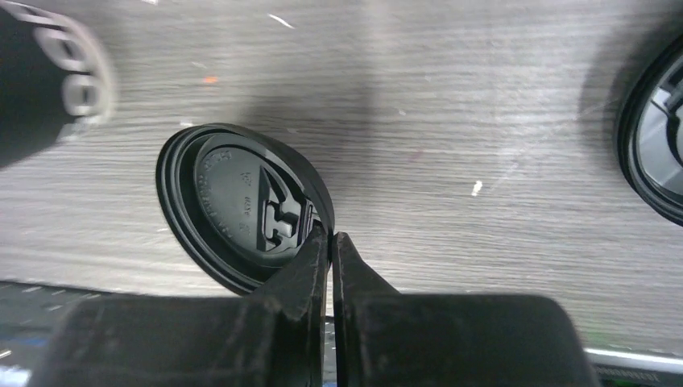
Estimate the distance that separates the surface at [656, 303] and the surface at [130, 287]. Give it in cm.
The distance is about 33.2cm.
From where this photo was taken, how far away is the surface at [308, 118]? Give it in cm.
The depth is 17.7cm.
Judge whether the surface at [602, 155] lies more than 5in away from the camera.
Yep
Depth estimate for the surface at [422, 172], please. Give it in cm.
Approximately 17.8cm.
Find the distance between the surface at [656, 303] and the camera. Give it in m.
About 0.184m from the camera.
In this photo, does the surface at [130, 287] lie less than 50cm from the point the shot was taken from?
Yep
